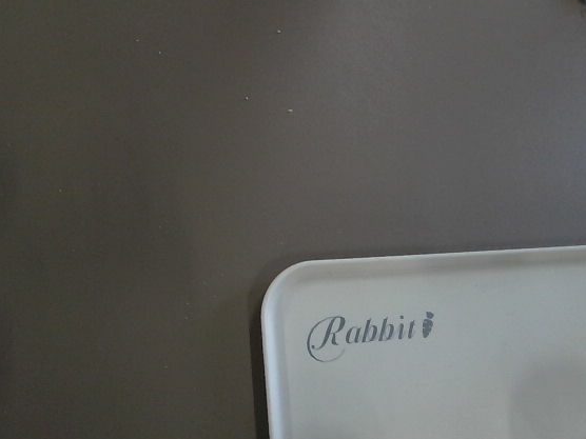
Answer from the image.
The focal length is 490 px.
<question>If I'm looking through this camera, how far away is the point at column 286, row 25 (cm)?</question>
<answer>36.1 cm</answer>
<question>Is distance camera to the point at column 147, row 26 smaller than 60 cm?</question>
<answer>yes</answer>
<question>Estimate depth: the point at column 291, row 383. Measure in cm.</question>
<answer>30.4 cm</answer>
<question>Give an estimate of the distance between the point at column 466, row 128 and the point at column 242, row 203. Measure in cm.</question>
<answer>17.7 cm</answer>
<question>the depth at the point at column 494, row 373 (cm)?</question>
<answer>32.7 cm</answer>
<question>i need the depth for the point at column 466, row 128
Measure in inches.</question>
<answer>14.5 in</answer>
